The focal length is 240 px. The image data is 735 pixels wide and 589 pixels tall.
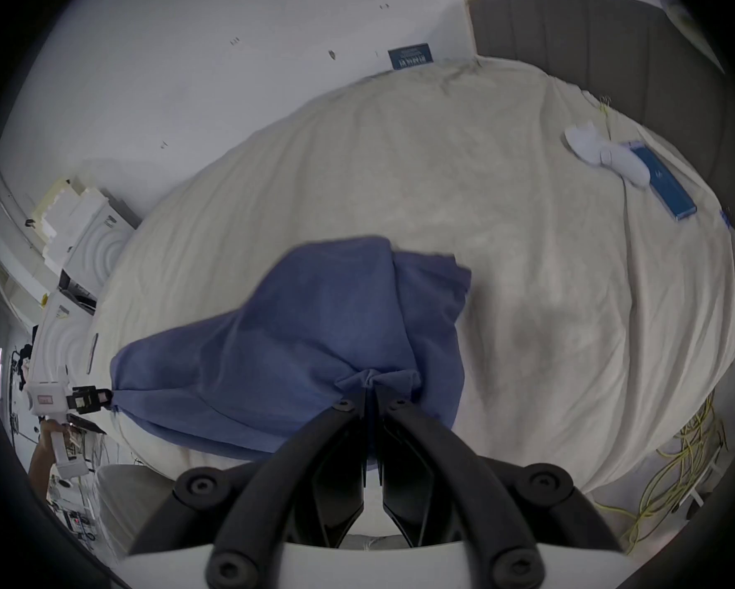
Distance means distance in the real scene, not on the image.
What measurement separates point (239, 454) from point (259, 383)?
0.252ft

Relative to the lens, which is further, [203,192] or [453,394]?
[203,192]

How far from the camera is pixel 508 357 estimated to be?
139mm

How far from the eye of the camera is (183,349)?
241 mm

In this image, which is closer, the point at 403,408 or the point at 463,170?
the point at 403,408

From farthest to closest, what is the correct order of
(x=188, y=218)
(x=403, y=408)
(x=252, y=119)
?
(x=252, y=119)
(x=188, y=218)
(x=403, y=408)

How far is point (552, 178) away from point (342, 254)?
0.805 feet

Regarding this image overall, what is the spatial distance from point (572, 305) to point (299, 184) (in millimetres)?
378

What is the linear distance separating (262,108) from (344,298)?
1132mm

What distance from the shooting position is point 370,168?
294 mm

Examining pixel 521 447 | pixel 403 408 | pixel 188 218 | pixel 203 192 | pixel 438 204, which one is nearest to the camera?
pixel 403 408

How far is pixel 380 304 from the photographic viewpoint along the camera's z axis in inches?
6.48

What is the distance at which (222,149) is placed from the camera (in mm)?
903

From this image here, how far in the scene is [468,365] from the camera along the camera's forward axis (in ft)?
0.484

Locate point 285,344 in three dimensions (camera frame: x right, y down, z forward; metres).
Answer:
(-0.066, 0.040, 0.180)

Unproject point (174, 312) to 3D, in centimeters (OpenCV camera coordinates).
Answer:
(-31.5, 3.1, 30.1)

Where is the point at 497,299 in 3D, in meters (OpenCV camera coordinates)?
(0.097, 0.004, 0.160)

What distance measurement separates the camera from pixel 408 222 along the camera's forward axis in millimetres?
226

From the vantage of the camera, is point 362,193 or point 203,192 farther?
point 203,192

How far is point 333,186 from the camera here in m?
0.301

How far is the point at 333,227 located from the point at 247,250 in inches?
5.41

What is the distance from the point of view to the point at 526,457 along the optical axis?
0.104m
